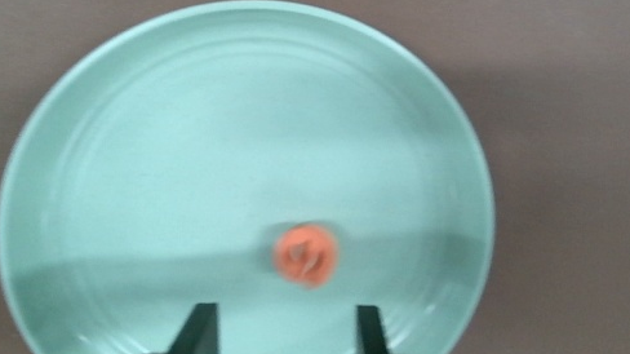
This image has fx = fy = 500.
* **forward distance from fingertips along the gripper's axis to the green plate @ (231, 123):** 5.4 centimetres
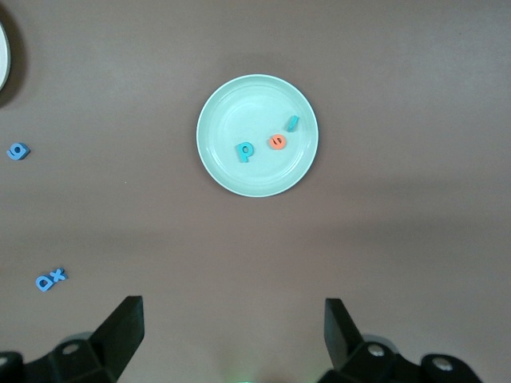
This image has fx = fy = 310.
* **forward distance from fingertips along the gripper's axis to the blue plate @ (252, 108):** 37.0 centimetres
